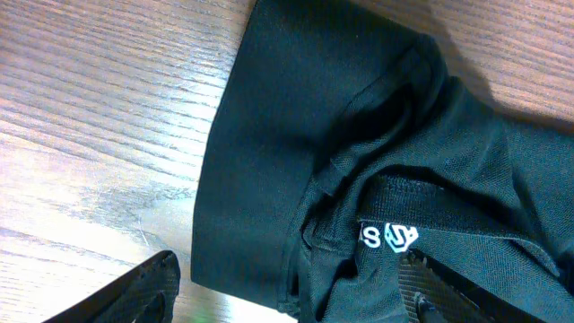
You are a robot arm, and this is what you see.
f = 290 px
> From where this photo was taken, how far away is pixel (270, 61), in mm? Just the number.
143
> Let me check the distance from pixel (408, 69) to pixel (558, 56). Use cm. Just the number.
7.6
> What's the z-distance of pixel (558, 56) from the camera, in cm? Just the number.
14.2
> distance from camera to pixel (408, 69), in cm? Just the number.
13.8
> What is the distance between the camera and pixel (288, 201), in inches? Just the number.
6.8
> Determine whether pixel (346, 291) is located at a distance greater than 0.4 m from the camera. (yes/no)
no
